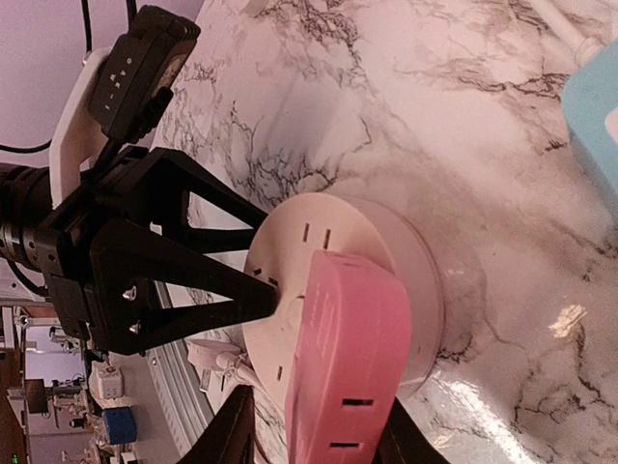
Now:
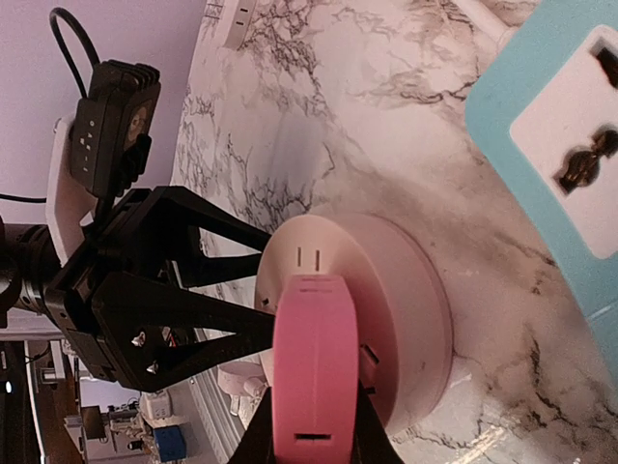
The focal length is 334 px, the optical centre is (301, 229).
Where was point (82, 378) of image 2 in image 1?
[28, 349]
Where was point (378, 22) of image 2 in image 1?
[437, 7]
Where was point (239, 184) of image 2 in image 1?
[242, 153]
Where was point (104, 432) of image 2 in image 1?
[47, 407]
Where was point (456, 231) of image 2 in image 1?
[509, 216]
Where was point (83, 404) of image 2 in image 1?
[27, 376]
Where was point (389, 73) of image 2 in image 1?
[447, 57]
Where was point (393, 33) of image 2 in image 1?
[454, 20]
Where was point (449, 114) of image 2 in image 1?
[511, 104]
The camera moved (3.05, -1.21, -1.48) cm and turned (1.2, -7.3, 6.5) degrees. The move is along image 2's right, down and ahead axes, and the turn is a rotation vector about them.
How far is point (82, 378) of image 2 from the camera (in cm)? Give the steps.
Same point in image 1: (28, 349)
Lens distortion: too large to triangulate
Depth by eye ≈ 282.1 cm
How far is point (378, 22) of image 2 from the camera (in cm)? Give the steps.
Same point in image 1: (437, 7)
Lens distortion: too large to triangulate
Depth by eye ≈ 13.0 cm
